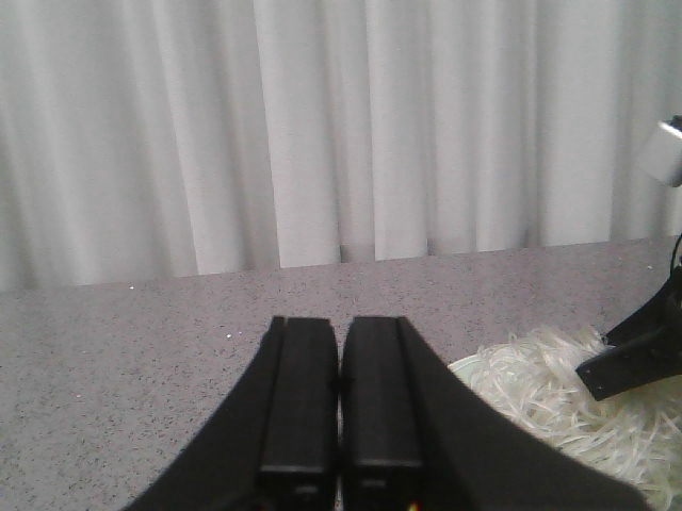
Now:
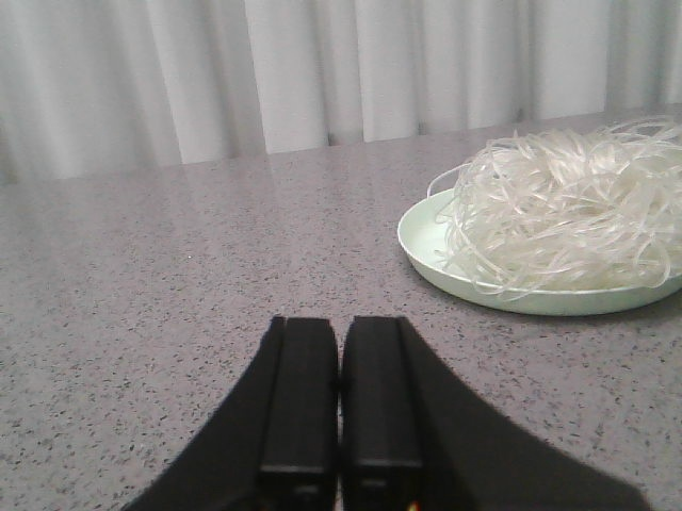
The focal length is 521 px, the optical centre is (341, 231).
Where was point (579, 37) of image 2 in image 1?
[584, 172]
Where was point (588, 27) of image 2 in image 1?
[594, 164]
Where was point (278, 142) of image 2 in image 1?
[292, 257]
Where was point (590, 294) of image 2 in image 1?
out of view
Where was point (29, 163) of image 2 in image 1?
[49, 265]
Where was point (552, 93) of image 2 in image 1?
[558, 220]
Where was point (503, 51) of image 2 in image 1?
[511, 181]
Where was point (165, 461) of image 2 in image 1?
out of view
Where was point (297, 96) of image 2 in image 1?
[313, 215]
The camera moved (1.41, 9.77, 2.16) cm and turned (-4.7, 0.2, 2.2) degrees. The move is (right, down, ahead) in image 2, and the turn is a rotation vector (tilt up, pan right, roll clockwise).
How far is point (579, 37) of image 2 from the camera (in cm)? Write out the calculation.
Match in image 1: (584, 172)
Lens distortion: small
With the camera's turn undone = (584, 172) rotated by (4.7, -0.2, -2.2) degrees = (582, 119)
Disparity in y = 119 − 37 = 82 px
Pixels from centre = 119 − 231 = -112 px
Depth = (focal length × move down − pixels from centre × move ahead) / disparity = (521 × 9.77 − (-112) × 2.16) / 82 = (5090.17 − (-241.92)) / 82 = 5332.09 / 82 = 65.0 cm
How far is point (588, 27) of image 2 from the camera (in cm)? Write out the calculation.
Match in image 1: (594, 164)
Lens distortion: small
With the camera's turn undone = (594, 164) rotated by (4.7, -0.2, -2.2) degrees = (592, 110)
Disparity in y = 110 − 27 = 83 px
Pixels from centre = 110 − 231 = -121 px
Depth = (focal length × move down − pixels from centre × move ahead) / disparity = (521 × 9.77 − (-121) × 2.16) / 83 = (5090.17 − (-261.36)) / 83 = 5351.53 / 83 = 64.5 cm
